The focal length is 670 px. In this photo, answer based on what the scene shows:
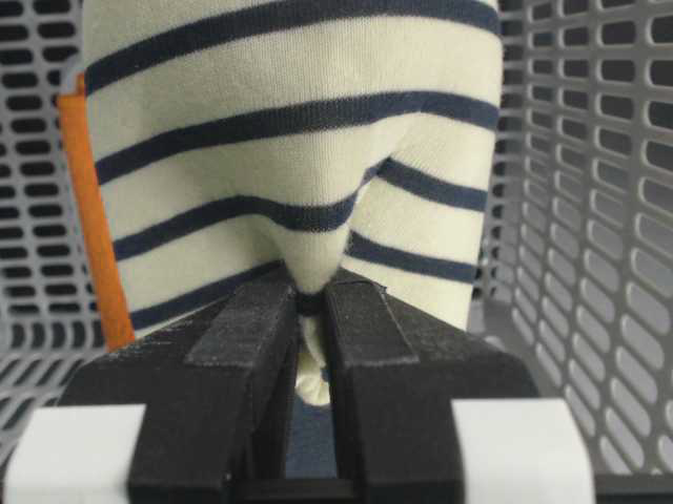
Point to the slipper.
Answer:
(285, 159)

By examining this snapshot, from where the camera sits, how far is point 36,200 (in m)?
0.337

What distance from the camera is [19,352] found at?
0.363 meters

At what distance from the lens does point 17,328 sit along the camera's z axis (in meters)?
0.370
